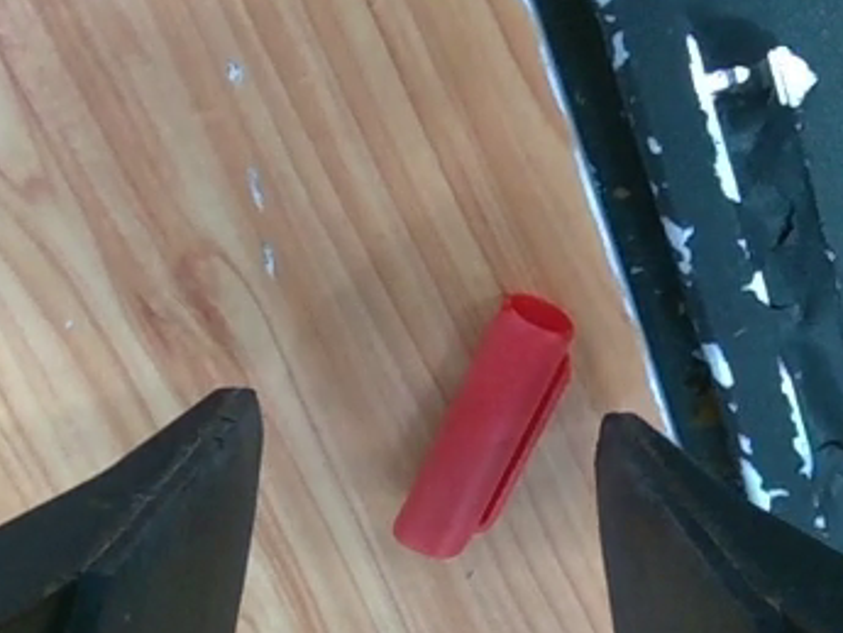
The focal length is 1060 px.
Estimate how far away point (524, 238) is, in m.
0.147
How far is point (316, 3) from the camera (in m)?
0.135
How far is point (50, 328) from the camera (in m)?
0.159
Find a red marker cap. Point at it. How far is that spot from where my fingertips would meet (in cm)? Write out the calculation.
Where the fingertips would meet: pixel (424, 423), depth ≈ 14.9 cm
Red marker cap: pixel (499, 409), depth ≈ 14.9 cm
Forward = object depth - fingertip depth = 14.9 - 14.9 = 0.0 cm
Right of the fingertips ≈ 1.1 cm
Down from the fingertips ≈ -0.2 cm
Straight-line distance = √(forward² + right² + down²) = √(0.0² + 1.1² + (-0.2)²) = 1.1 cm
